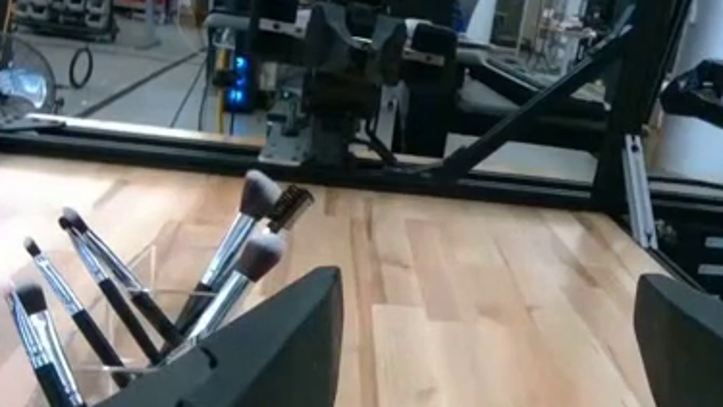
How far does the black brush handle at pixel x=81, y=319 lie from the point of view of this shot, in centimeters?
About 27 centimeters.
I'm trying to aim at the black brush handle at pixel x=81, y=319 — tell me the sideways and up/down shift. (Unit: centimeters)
Left 17 centimeters, down 9 centimeters.
